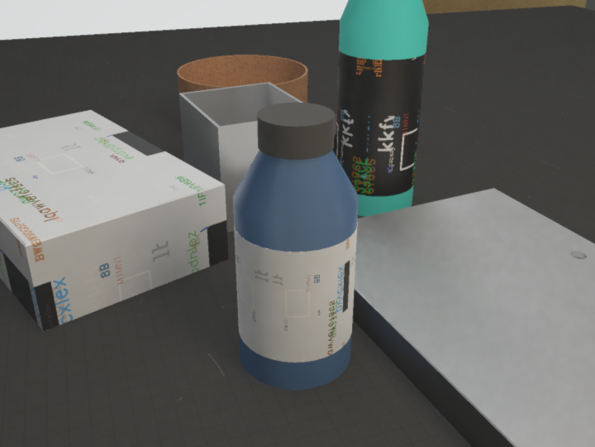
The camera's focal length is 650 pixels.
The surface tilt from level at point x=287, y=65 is 90 degrees.
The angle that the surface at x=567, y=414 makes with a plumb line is 90 degrees.
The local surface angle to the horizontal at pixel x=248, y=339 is 89 degrees.
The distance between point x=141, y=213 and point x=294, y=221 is 11 centimetres.
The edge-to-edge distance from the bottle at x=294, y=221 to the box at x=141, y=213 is 6 centimetres.
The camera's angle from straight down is 63 degrees.
